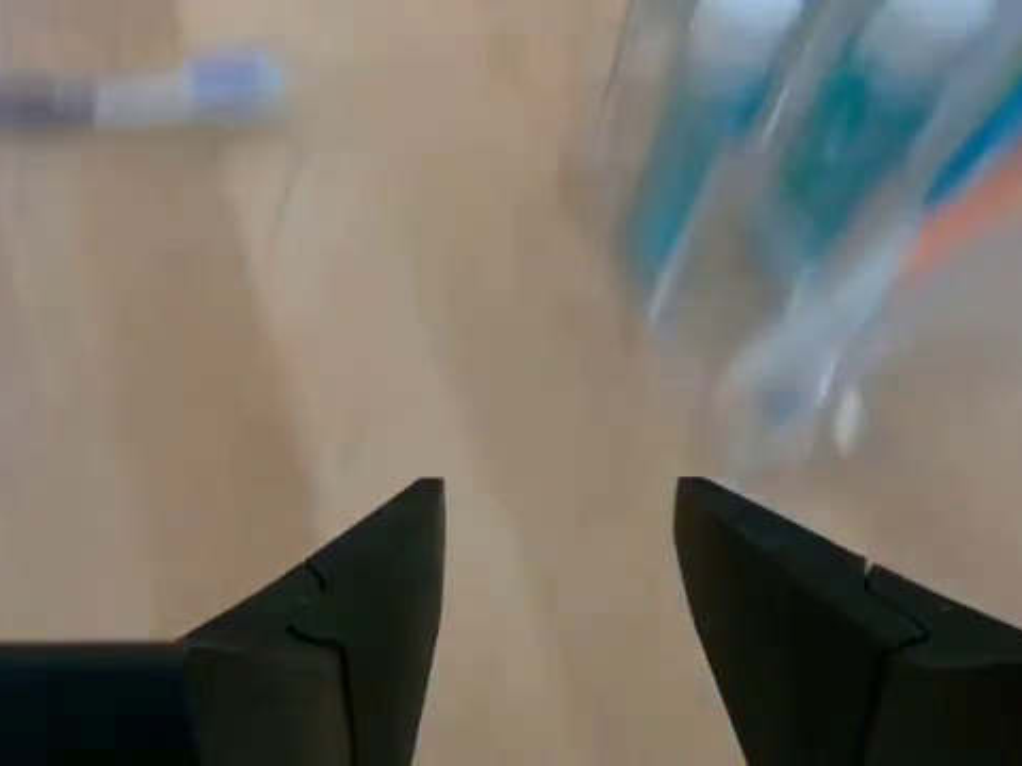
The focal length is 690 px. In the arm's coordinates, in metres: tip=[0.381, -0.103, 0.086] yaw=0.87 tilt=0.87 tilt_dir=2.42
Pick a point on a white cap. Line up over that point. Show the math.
White cap: at (737, 30)
Going straight down, the gripper lands at: (524, 606)
Offset right in the image ≈ 0.042 m
Offset up in the image ≈ 0.104 m
Image right, in the arm's axes = (cos(yaw), sin(yaw)) = (cos(0.87), sin(0.87)) = (0.645, 0.764)
Image up, in the arm's axes = (-sin(yaw), cos(yaw)) = (-0.764, 0.645)
Move = offset right · image right + offset up · image up = 0.042 · (0.645, 0.764) + 0.104 · (-0.764, 0.645) = (-0.052, 0.099) m
Target = tip + move = (0.381, -0.103) + (-0.052, 0.099) = (0.329, -0.004) m
Length of the move = √((-0.052)² + 0.099²) = 0.112 m
Lined up to begin with (within 0.02 m)? 0.112 ≥ 0.02, so no
